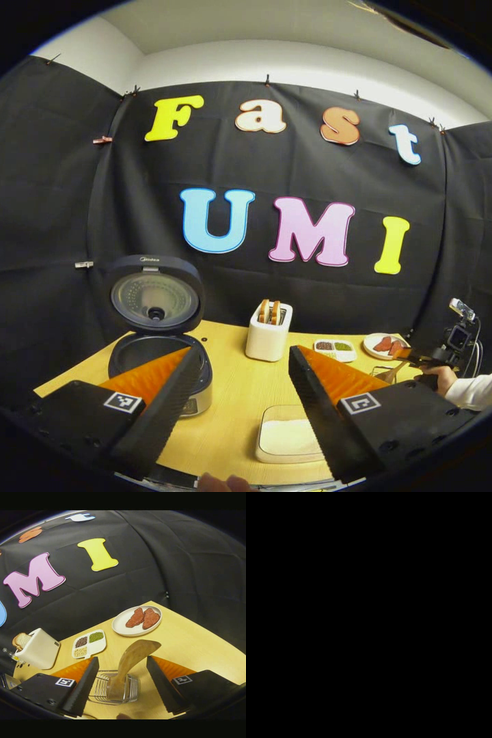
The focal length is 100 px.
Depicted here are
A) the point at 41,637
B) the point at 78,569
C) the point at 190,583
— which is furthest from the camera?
the point at 190,583

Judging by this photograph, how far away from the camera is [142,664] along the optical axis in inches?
8.27

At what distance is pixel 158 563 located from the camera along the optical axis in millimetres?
549

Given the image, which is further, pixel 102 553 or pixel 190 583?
pixel 190 583

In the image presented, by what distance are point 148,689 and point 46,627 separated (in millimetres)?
608

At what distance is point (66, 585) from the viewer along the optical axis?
423mm

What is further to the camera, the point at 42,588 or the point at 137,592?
the point at 137,592

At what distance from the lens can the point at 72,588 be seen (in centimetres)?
44.7

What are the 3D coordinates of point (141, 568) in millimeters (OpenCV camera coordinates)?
(104, -301, 519)

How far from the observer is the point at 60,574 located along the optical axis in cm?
38.5

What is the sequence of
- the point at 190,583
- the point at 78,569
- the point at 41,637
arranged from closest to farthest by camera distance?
the point at 41,637 → the point at 78,569 → the point at 190,583

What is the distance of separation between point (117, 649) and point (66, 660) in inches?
8.25

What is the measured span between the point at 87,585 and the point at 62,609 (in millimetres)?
191

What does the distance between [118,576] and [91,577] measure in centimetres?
13.8

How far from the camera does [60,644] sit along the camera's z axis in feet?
1.39

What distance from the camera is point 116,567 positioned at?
0.47 metres

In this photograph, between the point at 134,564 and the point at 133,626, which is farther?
the point at 134,564

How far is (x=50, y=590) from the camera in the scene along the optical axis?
1.314ft

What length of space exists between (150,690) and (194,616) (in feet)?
2.28

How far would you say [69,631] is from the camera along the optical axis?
539mm

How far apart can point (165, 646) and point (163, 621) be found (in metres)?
0.11

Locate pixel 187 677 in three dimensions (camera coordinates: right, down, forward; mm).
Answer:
(62, 64, 63)

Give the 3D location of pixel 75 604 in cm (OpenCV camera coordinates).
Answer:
(-24.1, -6.5, 49.0)
